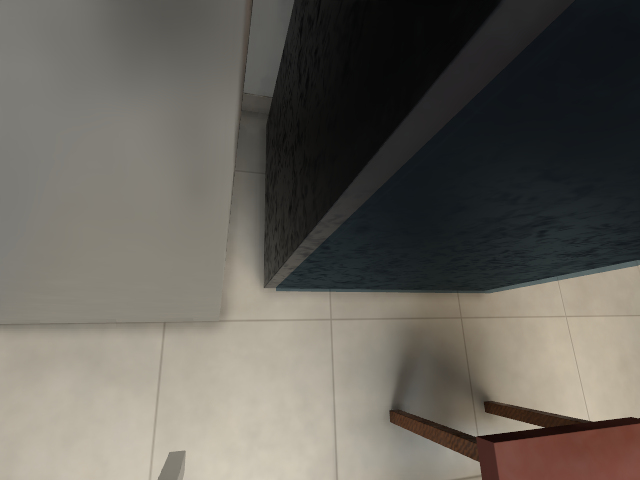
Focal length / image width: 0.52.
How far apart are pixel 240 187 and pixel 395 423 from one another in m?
0.897

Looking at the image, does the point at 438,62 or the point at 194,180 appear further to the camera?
the point at 438,62

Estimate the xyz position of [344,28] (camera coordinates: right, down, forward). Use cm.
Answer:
(3.1, -26.4, 43.1)

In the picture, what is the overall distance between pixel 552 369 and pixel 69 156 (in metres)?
1.618

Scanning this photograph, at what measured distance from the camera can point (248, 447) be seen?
958 millimetres

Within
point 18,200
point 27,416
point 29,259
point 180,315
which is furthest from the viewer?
point 27,416

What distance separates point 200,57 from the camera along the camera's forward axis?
83mm

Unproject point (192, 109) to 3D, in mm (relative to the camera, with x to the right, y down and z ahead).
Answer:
(-37, -38, 101)

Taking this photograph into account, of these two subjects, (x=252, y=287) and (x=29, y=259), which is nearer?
(x=29, y=259)

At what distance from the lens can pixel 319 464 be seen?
3.266 ft

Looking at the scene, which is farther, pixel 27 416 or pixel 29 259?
pixel 27 416

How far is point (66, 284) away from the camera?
0.369 metres

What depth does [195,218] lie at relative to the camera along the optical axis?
0.188 meters

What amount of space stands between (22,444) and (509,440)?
1098 millimetres

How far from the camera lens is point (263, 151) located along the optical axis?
1227 mm

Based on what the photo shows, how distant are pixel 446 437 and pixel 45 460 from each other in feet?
3.168

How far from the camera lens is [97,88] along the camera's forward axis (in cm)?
9.2

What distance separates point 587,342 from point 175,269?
5.466 ft

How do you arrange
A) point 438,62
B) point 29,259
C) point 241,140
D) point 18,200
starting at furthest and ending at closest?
point 241,140
point 29,259
point 438,62
point 18,200

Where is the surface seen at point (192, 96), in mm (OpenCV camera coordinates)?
(-35, -40, 96)

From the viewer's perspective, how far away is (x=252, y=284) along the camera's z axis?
1.086m

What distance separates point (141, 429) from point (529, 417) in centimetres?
109.0

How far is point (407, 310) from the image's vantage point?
1209mm
